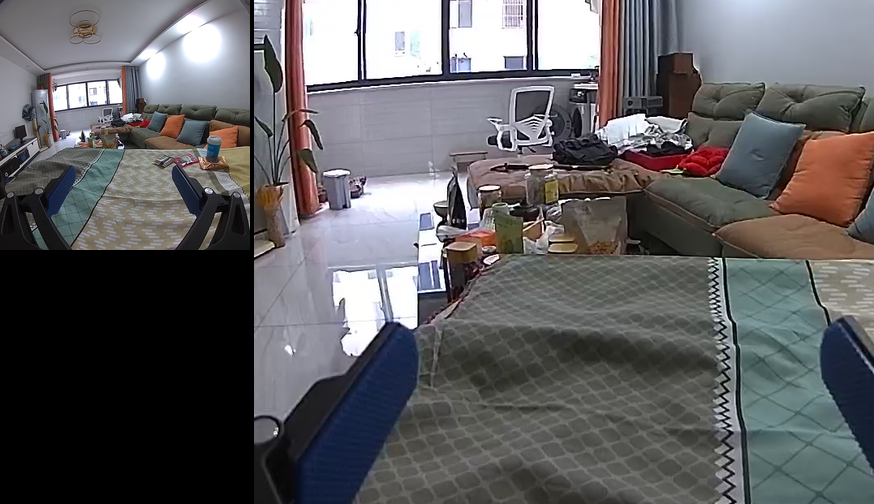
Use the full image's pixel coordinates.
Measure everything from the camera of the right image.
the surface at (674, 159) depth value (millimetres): 2746
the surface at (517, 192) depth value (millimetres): 2067
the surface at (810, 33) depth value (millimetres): 2315
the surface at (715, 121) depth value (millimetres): 2822
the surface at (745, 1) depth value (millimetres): 2835
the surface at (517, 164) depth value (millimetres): 2856
